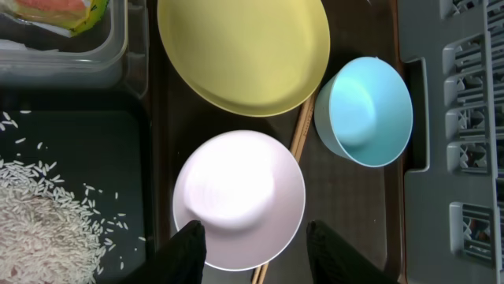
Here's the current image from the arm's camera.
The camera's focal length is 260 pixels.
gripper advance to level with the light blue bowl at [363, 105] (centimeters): 24.3
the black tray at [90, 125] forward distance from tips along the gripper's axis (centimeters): 13.4
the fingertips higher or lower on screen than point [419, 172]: lower
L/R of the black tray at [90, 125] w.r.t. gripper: left
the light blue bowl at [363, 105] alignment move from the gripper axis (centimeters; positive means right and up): 14.0, -2.9
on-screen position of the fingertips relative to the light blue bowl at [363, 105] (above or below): below
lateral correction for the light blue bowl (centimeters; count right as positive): 14.0
